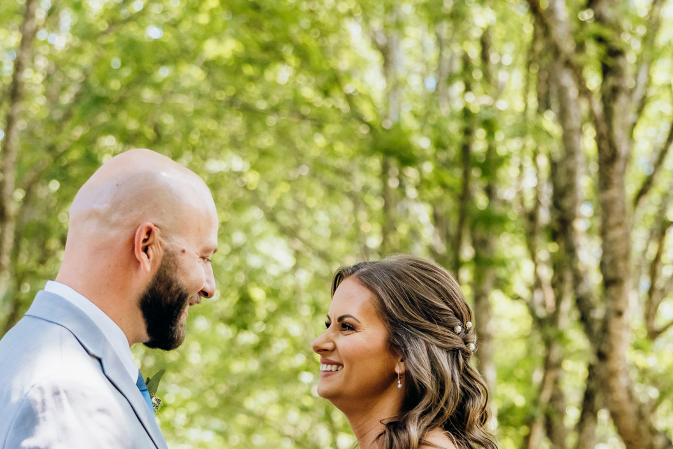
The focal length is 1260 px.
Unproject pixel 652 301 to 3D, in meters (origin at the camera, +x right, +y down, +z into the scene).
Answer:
(2.94, 0.72, 11.50)

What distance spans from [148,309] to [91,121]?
10.8 meters

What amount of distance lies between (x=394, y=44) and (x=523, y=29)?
2.38 metres

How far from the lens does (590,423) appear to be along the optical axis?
469 inches

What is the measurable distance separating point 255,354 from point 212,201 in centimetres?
1046

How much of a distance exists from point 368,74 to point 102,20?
3221mm

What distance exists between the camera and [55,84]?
48.0ft

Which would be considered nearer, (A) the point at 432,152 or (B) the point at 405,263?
(B) the point at 405,263

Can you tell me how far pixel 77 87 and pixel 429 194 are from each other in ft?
18.7

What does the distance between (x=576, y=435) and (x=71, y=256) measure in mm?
10217

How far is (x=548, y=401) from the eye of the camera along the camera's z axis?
10.9 metres

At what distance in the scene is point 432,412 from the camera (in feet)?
9.66

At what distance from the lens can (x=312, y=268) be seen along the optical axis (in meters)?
15.6

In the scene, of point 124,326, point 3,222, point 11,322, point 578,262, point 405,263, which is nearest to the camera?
point 124,326

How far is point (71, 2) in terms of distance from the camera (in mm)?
13378

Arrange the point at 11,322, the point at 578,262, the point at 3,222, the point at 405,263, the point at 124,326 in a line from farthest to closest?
1. the point at 11,322
2. the point at 3,222
3. the point at 578,262
4. the point at 405,263
5. the point at 124,326

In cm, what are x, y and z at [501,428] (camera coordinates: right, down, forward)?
(143, 176, 1069)

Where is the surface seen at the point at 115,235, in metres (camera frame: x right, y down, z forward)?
(-0.45, 0.03, 2.61)

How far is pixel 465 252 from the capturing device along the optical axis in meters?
11.7

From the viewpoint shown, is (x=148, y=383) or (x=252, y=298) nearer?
(x=148, y=383)

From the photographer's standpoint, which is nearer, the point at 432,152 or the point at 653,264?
the point at 432,152

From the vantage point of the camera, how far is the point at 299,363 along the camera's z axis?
527 inches

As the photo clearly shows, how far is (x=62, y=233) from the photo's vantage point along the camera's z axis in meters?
14.1
